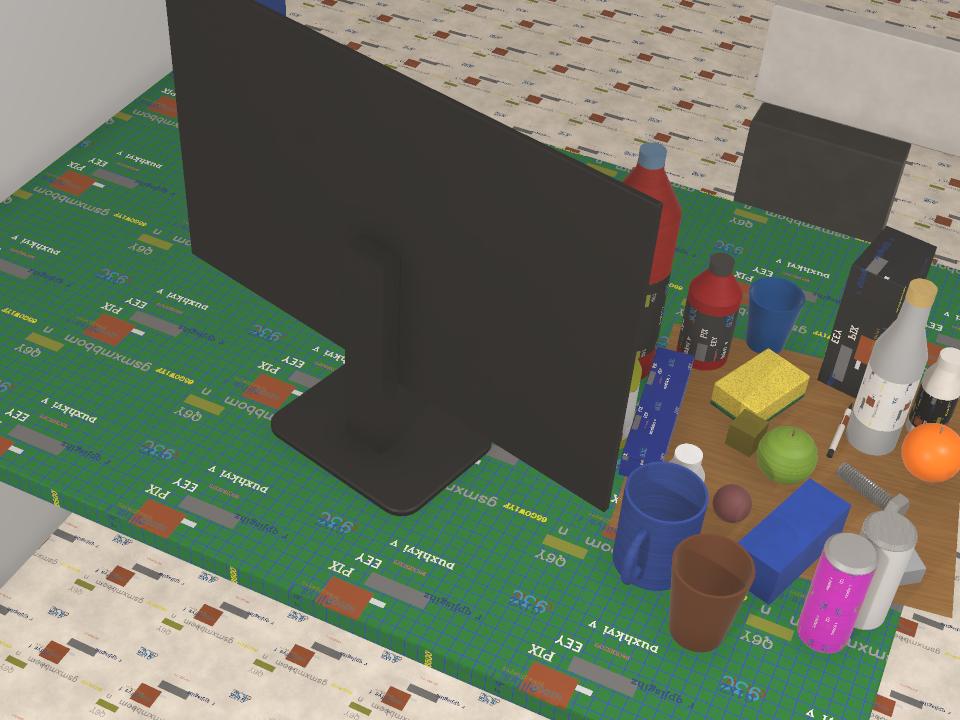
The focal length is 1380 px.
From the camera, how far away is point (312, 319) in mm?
1570

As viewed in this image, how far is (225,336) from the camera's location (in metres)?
1.718

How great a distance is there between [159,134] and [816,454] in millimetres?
1073

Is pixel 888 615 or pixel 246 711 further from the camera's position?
pixel 246 711

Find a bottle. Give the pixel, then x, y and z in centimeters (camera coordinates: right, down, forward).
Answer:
(711, 314), at (27.8, -5.5, 166.1)

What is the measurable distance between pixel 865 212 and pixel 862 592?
1.632 meters

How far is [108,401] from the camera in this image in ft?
5.320

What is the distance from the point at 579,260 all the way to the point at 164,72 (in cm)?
114.5

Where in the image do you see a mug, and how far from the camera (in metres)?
(652, 537), 1.405 metres

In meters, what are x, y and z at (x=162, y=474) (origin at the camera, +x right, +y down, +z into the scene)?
(-0.354, 0.128, 1.541)

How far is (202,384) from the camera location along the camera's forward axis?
1.652 metres

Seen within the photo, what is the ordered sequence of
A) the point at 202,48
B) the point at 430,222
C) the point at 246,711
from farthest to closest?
1. the point at 246,711
2. the point at 202,48
3. the point at 430,222

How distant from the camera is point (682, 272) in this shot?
186.6 cm

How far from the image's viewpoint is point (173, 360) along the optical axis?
168.0cm

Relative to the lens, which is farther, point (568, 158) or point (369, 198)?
point (369, 198)

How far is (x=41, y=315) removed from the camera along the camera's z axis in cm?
172.7

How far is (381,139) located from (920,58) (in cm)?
223.6

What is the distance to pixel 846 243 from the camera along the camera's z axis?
6.353ft

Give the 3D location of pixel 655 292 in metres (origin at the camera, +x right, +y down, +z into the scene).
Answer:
(0.204, -0.078, 1.607)
